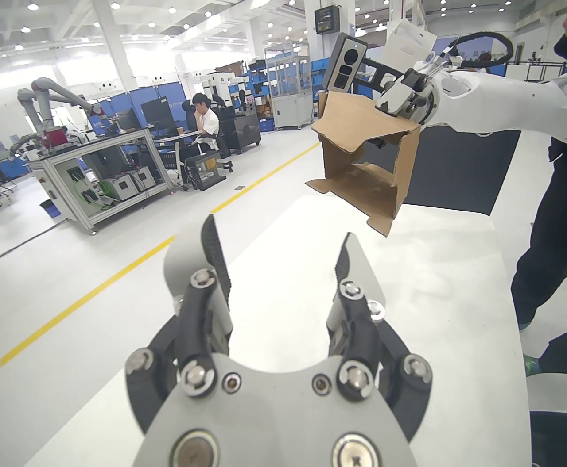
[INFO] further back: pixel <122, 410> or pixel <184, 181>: Pixel <184, 181>
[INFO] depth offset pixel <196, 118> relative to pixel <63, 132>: 0.85 metres
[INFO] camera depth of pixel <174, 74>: 5.99 metres
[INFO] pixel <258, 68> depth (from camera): 6.25 metres
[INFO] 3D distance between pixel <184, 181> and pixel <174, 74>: 5.25 metres
